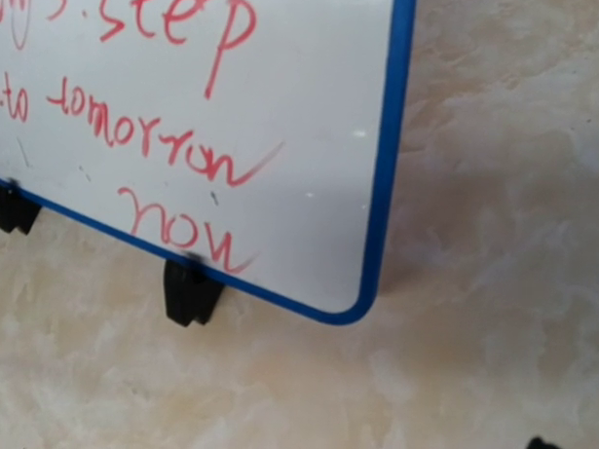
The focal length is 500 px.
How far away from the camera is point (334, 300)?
0.633 ft

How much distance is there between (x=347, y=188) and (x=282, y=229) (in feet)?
0.114

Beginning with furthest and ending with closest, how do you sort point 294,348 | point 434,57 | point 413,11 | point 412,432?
1. point 434,57
2. point 294,348
3. point 412,432
4. point 413,11

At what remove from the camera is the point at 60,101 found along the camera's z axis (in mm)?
222

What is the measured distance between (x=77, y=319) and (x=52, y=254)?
0.160ft

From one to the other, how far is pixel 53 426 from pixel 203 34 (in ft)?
0.717

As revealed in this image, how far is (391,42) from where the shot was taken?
0.449 feet

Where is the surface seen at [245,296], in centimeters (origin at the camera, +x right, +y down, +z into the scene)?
(-2.6, 3.5, 23.8)

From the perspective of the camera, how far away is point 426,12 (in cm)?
26.3

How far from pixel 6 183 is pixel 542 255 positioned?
30.4 cm

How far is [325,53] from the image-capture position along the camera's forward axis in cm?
14.8

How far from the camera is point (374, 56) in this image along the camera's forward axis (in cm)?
14.1

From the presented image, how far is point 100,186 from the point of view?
0.235 meters

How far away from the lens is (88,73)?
20.4 cm

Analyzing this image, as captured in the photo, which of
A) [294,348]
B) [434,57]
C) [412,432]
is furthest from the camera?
[434,57]

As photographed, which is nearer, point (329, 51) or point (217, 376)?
point (329, 51)

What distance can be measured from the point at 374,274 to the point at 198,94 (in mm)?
93

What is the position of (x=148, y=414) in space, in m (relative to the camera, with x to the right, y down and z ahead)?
(-0.075, 0.094, 0.231)

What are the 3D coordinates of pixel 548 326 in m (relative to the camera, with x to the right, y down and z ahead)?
(0.104, 0.043, 0.193)

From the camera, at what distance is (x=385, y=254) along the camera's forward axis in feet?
0.737

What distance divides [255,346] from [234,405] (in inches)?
1.16

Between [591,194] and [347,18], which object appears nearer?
[347,18]

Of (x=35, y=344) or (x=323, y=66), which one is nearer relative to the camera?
(x=323, y=66)
